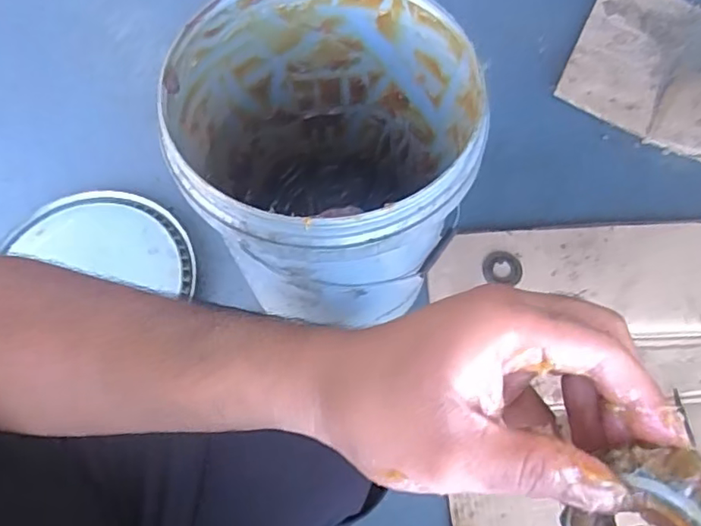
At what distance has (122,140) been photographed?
1014 mm

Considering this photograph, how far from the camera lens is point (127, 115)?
3.424ft

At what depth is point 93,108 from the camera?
41.20 inches

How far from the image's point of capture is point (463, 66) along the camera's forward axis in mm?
608

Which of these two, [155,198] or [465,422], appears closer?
[465,422]

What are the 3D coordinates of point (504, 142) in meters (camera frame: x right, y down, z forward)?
(0.267, -0.209, 1.006)

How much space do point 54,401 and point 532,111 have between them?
0.935 m

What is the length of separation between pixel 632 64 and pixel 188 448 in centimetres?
103.9

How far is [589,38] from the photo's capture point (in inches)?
42.84

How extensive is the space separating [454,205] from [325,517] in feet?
0.992

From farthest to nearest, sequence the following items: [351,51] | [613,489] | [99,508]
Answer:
[351,51] → [99,508] → [613,489]

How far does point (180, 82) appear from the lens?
0.578 meters

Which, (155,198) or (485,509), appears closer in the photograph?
(485,509)

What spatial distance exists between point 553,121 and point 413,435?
92.5 centimetres

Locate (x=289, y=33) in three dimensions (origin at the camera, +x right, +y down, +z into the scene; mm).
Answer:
(-70, -264, 674)

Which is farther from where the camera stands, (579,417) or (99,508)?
(99,508)

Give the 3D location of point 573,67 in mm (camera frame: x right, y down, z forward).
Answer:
(408, -357, 1057)

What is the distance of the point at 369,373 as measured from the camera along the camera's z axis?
0.729 ft

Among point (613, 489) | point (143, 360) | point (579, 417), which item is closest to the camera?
point (613, 489)

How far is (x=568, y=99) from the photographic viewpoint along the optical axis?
1025 millimetres

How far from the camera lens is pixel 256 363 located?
0.247 metres

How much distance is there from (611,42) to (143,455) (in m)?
1.087

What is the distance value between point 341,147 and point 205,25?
30.7cm
